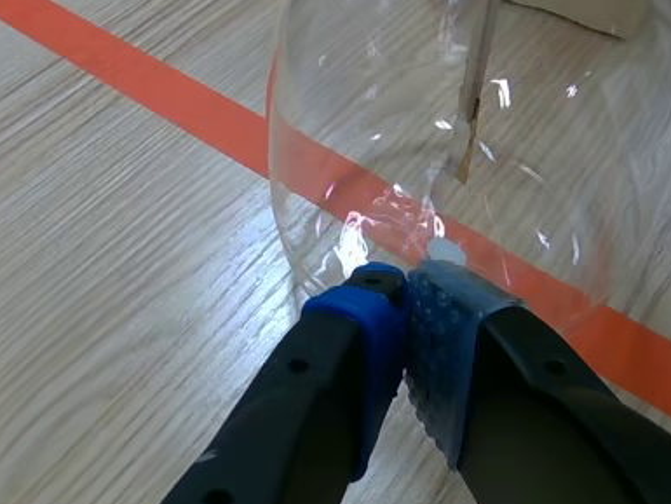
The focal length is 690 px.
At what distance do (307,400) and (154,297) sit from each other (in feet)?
0.34

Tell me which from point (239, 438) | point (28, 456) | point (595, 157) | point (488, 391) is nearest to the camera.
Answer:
point (239, 438)

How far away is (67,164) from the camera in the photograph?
221 millimetres

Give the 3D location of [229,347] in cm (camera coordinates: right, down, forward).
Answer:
(-2.8, 2.5, 18.0)

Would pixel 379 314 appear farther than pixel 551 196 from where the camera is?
No

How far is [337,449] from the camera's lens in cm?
11.2

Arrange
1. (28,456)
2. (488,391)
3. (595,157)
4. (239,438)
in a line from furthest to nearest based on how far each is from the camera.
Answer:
(595,157) > (28,456) > (488,391) > (239,438)

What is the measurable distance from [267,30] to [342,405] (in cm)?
18.3

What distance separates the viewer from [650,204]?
0.20 metres

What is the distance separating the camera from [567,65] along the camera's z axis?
0.24 meters

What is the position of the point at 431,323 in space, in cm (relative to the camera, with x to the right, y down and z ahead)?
(1.9, 1.4, 13.4)

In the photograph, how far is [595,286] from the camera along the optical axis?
0.615 ft

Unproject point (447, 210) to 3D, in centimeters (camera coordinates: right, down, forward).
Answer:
(3.7, -1.4, 22.7)

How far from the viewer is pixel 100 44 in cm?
25.7

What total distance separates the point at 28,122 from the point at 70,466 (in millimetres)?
124

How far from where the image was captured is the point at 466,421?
0.409 ft

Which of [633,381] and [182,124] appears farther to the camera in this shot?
[182,124]

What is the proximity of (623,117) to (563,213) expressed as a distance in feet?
0.12

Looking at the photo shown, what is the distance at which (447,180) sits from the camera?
234mm

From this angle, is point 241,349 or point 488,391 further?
point 241,349

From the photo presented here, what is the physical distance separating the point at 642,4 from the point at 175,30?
0.17 metres

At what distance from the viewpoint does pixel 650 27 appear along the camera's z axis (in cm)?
24.8

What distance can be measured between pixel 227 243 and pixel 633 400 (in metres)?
0.12
